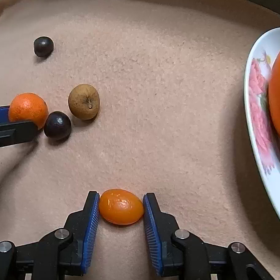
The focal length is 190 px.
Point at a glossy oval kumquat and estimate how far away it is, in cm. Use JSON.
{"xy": [121, 207], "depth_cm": 11.5}
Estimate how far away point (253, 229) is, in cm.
9.9
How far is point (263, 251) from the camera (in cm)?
9.1
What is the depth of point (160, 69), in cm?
14.6
